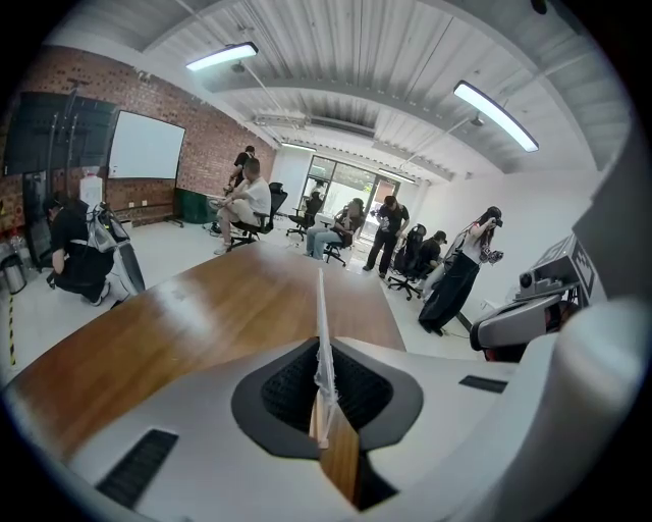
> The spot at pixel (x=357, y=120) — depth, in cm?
272.8 cm
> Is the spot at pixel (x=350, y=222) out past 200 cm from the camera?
yes
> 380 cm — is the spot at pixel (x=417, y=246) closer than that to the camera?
yes
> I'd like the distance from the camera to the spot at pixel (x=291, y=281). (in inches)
18.4 in
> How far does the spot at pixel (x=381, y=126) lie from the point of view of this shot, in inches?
104.7 in
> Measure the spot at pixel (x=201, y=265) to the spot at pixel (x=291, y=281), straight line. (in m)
0.272 m
